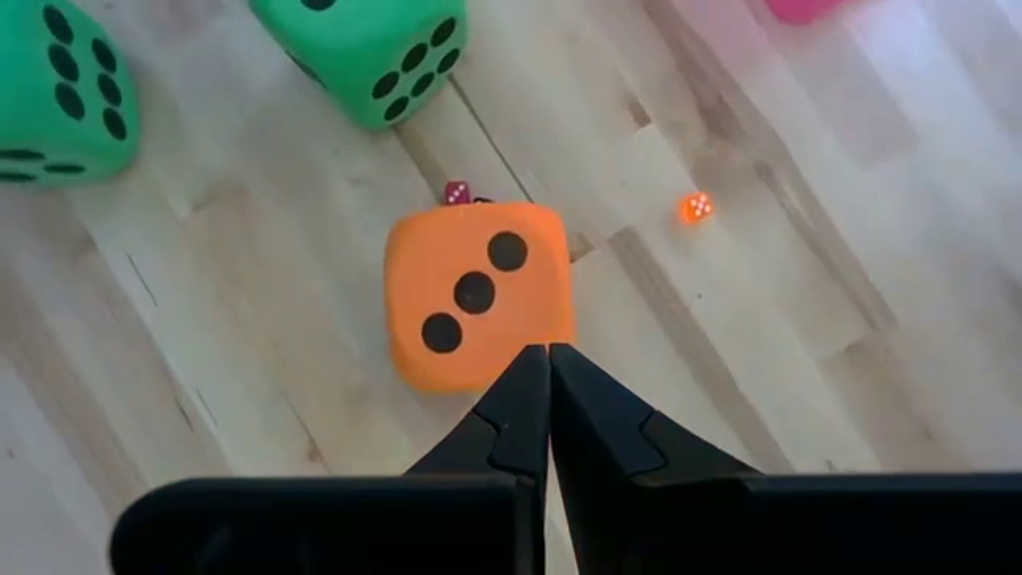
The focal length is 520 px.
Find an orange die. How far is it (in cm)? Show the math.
Position in the image: (476, 272)
Endpoints: (387, 303), (569, 290)
Apparent size = sqrt((569 - 387)^2 + (303 - 290)^2) = 182 px
Real size: about 7.6 cm
Depth = focal length * real size / apparent size = 520 * 7.6 / 182 = 21.7 cm
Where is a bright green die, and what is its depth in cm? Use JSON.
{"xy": [377, 48], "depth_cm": 22.7}
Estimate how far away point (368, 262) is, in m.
0.296
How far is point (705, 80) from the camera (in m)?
0.306
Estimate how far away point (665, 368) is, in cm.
29.6
